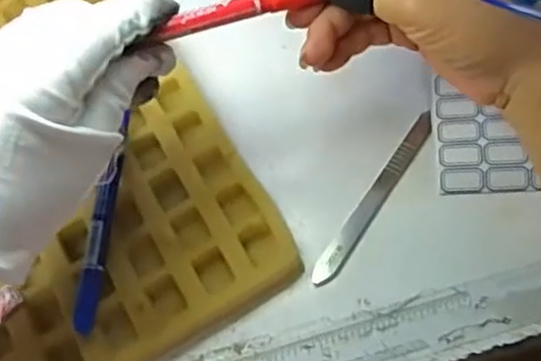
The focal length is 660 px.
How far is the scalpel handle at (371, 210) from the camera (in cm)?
34.9
